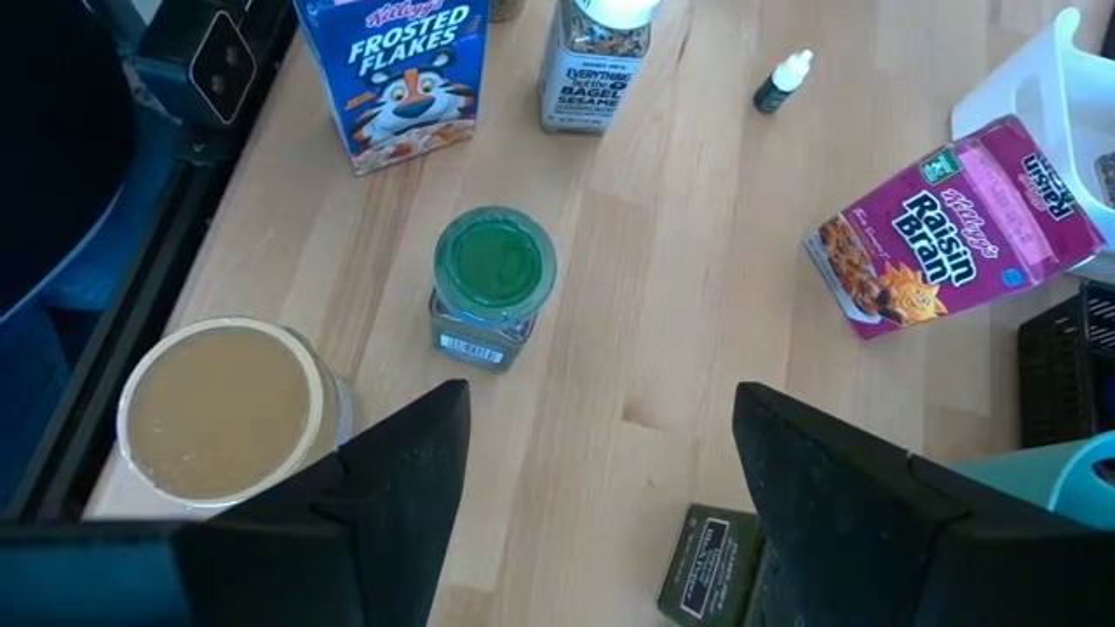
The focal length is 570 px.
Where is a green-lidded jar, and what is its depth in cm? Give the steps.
Position in the image: (493, 255)
Edges: (433, 268), (544, 301)
Span in the image = sqrt((544 - 433)**2 + (301 - 268)**2) = 116 px
Real span ~ 4.1 cm
Distance from the camera = focal length * real span / span in the image = 570 * 4.1 / 116 = 20.1 cm
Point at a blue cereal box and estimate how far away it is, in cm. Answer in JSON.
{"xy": [396, 49], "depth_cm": 23.9}
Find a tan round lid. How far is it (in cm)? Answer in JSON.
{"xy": [218, 418], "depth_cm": 17.2}
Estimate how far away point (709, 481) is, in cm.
30.7
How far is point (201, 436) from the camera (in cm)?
17.0
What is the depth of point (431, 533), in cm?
8.3
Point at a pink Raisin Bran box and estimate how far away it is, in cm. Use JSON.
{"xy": [969, 227], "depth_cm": 24.9}
